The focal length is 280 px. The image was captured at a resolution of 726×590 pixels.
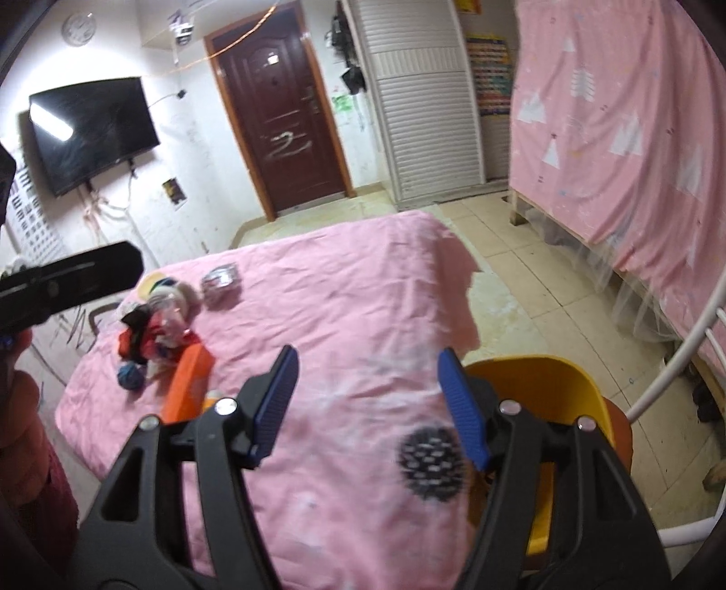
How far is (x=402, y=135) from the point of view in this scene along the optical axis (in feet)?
5.785

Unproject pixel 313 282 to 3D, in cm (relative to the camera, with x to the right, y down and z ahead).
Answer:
(-5.8, -0.4, 29.5)

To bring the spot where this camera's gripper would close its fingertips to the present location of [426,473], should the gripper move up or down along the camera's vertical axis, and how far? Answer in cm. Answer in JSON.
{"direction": "down", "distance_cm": 6.9}

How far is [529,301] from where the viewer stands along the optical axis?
115.3cm

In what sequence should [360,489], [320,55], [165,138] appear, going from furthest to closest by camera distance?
[320,55] > [165,138] > [360,489]

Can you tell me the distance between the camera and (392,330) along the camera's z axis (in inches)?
8.35

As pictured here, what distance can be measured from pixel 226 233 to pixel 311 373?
2.464 m

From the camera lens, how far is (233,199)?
2.447m

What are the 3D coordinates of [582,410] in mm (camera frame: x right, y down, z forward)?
(257, 149, 234)

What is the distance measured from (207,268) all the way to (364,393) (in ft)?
1.166

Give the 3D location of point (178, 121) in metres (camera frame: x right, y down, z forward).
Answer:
(-1.519, -1.318, 1.557)

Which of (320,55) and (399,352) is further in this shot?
(320,55)

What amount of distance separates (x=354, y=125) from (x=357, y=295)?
2.421m

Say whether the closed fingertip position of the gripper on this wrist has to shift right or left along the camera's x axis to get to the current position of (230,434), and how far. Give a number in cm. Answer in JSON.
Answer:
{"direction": "left", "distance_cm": 4.0}

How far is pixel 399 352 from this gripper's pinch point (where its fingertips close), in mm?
71

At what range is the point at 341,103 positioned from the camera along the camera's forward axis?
6.751ft

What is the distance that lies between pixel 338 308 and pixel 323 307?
0.017 meters

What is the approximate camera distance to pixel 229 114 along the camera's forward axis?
1.931 metres

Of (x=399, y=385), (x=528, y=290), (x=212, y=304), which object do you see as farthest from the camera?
(x=528, y=290)

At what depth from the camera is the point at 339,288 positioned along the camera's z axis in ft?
0.906

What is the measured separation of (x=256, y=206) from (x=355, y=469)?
2.811 metres

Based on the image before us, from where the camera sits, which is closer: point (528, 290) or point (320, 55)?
point (528, 290)

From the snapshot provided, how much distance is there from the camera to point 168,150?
145.1cm

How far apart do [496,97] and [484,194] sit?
0.835 m

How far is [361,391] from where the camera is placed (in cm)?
17.3

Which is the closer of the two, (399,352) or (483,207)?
(399,352)

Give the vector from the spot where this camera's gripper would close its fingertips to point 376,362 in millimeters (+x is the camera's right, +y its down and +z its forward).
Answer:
(5, 18, 63)
